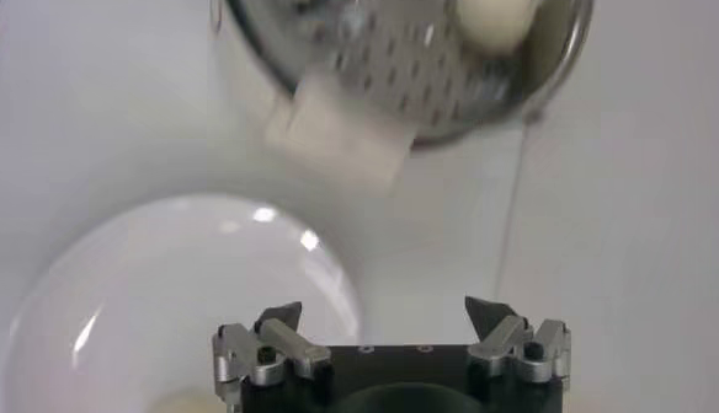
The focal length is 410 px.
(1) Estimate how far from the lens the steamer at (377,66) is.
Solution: Approximately 32.8 cm.
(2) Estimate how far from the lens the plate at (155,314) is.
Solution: Approximately 38.3 cm.
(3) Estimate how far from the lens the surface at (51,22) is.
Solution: Approximately 36.5 cm.
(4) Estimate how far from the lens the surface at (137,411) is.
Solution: Approximately 37.5 cm.
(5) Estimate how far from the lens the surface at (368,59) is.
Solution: Approximately 32.5 cm.
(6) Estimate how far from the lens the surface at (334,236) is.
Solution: Approximately 46.3 cm.
